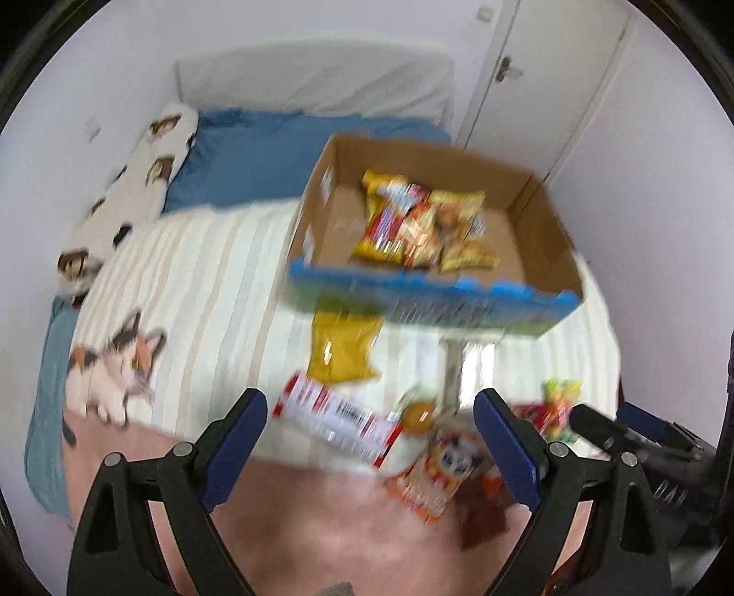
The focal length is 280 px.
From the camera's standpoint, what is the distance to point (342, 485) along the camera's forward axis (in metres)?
0.261

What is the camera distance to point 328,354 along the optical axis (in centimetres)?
30.2

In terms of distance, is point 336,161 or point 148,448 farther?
point 336,161

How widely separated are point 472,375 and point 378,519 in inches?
7.98

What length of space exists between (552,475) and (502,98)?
1868 mm

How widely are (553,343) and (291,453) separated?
374mm

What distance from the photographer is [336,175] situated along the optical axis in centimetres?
40.1

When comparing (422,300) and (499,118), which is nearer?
(422,300)

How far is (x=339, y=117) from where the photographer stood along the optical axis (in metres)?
1.179

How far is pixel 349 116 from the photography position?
1.192 meters

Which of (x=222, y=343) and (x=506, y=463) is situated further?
(x=222, y=343)

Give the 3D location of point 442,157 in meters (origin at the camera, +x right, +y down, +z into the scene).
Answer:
(0.109, -0.224, 0.358)

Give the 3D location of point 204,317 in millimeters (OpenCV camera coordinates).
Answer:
(-207, 9, 313)

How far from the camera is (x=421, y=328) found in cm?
33.2

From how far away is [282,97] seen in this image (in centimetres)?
112.3

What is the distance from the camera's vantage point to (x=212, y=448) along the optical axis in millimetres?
73

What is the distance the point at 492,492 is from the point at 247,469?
0.282m
